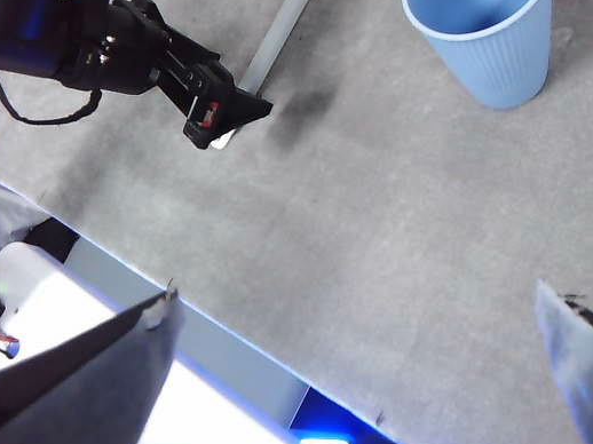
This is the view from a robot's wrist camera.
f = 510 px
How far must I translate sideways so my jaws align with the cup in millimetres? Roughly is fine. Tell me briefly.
82 mm to the right.

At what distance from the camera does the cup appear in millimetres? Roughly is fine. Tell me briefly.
Depth: 353 mm.

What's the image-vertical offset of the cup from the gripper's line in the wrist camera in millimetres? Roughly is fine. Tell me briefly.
Looks like 64 mm up.

